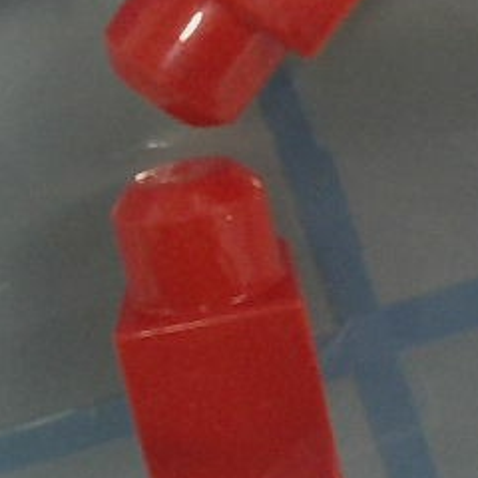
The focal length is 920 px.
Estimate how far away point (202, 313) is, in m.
0.146
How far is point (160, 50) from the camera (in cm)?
14.1
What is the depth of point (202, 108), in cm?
14.4
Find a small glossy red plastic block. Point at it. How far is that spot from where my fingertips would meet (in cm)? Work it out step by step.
Where the fingertips would meet: pixel (202, 454), depth ≈ 16.0 cm
Small glossy red plastic block: pixel (216, 349), depth ≈ 14.5 cm
Ahead = object depth - fingertip depth = 14.5 - 16.0 = -1.5 cm
Right of the fingertips ≈ 0.1 cm
Down from the fingertips ≈ -2.2 cm
Total distance = √(ahead² + right² + down²) = √((-1.5)² + 0.1² + (-2.2)²) = 2.7 cm
